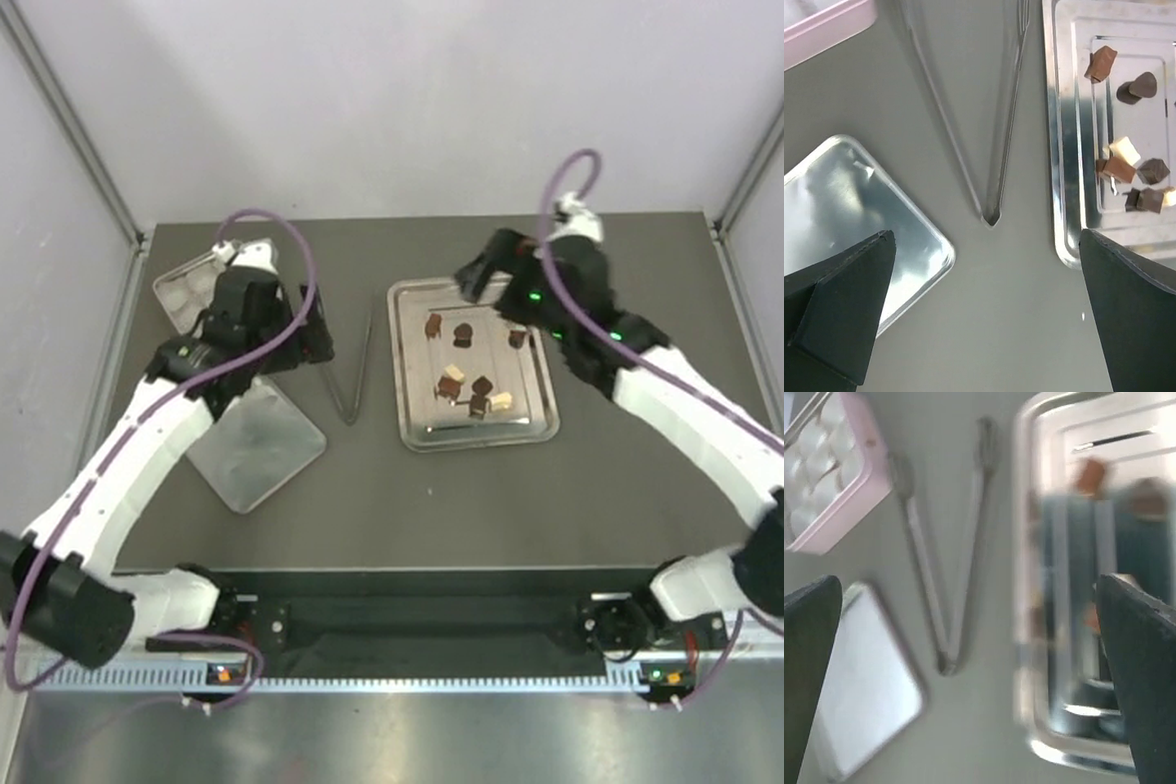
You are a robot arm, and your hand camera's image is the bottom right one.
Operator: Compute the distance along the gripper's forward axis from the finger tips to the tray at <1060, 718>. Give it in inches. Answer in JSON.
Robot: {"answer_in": 1.2}
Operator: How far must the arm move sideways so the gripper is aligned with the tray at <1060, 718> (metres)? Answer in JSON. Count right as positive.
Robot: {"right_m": 0.077}
